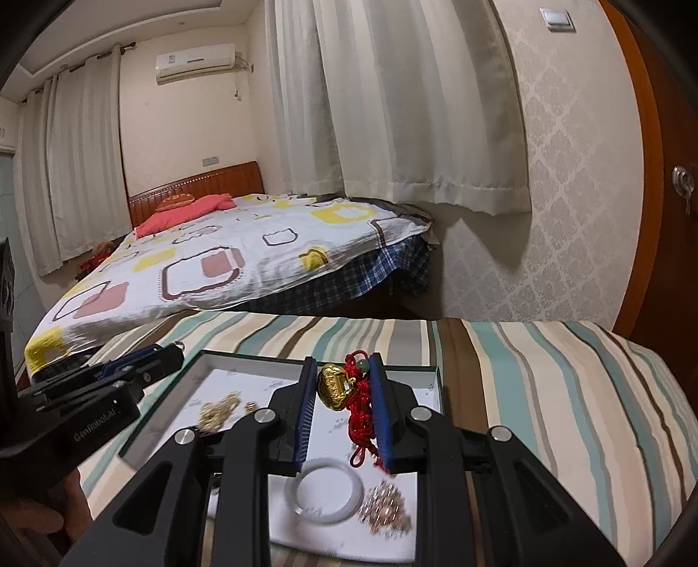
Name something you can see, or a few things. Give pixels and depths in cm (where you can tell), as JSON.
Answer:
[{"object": "red knotted cord", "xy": [360, 415]}, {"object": "gold lock charm", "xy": [333, 386], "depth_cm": 11.5}, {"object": "tray", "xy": [244, 360], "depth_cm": 33.9}, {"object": "gold chain", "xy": [218, 412]}, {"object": "pale jade bangle", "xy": [325, 491]}]

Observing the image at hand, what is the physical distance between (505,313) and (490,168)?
1.549 ft

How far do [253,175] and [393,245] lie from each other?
7.210ft

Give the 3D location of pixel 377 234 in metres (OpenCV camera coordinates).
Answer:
(0.117, -0.207, 0.835)

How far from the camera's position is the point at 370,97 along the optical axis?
75.1cm

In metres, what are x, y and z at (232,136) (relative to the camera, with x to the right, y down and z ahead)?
(-1.111, -1.671, 2.215)

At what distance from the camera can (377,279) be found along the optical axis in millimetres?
818

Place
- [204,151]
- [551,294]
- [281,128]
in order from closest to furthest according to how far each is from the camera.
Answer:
[551,294]
[281,128]
[204,151]

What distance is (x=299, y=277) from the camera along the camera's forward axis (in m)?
0.740

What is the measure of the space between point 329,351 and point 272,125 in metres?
2.284

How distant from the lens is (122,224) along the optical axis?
1.794m

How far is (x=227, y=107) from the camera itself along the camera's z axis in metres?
2.034

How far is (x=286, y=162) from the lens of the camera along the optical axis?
5.232 feet

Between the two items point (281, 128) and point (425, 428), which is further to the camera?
point (281, 128)

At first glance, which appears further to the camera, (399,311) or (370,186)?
(399,311)

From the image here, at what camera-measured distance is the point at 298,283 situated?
74.2 centimetres

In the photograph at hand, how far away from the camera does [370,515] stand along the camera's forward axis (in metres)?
0.166

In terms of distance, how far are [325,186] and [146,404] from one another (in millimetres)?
1223
